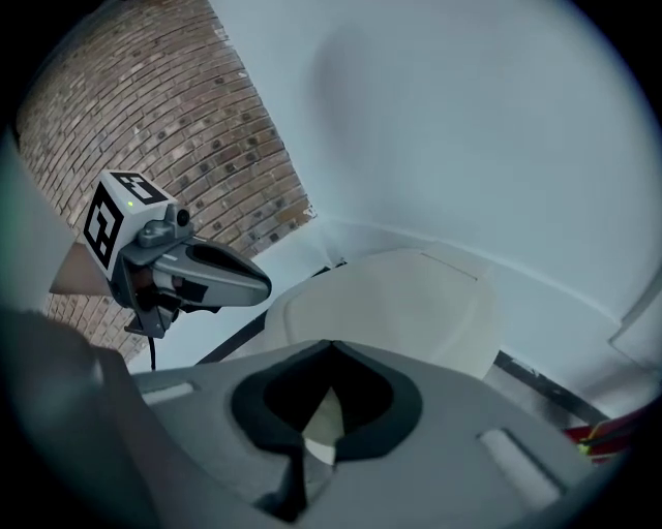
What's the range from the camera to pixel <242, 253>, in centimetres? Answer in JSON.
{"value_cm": 67.8}

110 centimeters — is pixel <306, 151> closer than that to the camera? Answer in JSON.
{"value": true}

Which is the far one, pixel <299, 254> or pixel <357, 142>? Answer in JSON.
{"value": "pixel <299, 254>"}

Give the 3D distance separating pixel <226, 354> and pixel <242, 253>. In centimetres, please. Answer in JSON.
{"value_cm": 62.4}

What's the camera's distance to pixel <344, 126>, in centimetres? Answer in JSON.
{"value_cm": 32.8}

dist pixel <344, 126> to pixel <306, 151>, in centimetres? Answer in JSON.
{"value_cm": 24.4}

